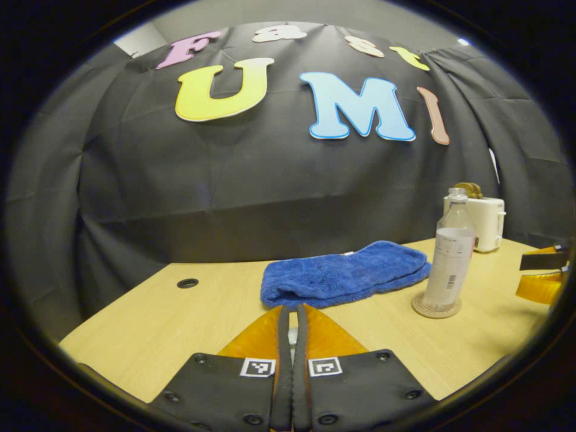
Estimate the camera's range to the surface at (281, 116).
Answer:
Maybe 501 mm.
Figure out whether the surface at (243, 315) or the surface at (225, 89) is nearer the camera.
Answer:
Looks like the surface at (243, 315).
Which one is closer to the lens, the surface at (284, 267) or the surface at (400, 209), in this image?
Answer:
The surface at (284, 267).
